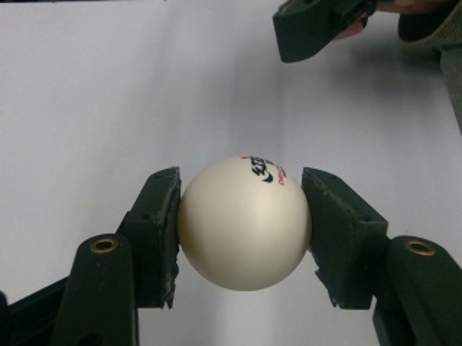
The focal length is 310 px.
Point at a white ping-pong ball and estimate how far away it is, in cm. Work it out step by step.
Pixel: (244, 222)
Endpoints: (196, 176), (290, 270)
Apparent size = √((290 − 196)² + (270 − 176)²) = 133 px
True size ≈ 3.2 cm
Distance = focal length × true size ÷ apparent size = 310 × 3.2 ÷ 133 = 7.5 cm
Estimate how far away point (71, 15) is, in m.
0.328
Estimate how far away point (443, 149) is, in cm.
22.4
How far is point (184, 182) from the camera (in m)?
0.230
